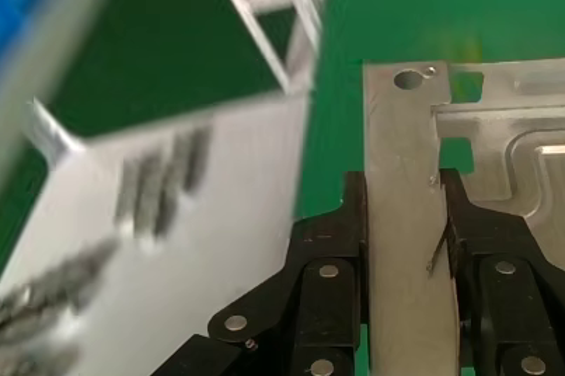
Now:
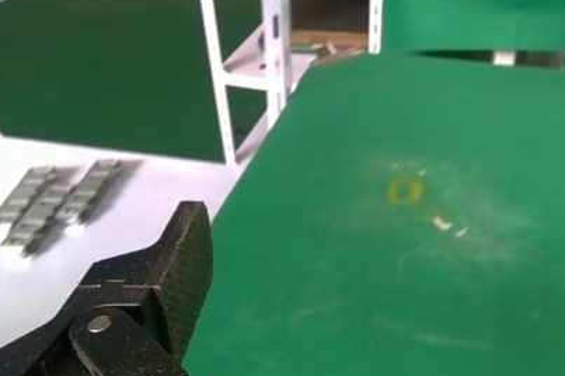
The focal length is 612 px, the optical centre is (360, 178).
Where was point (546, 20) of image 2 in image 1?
out of view
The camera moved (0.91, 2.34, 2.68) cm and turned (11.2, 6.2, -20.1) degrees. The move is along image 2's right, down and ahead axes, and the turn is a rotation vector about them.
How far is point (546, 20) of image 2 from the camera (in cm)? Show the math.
In image 1: out of view, so can't triangulate
Depth ≈ 139.5 cm
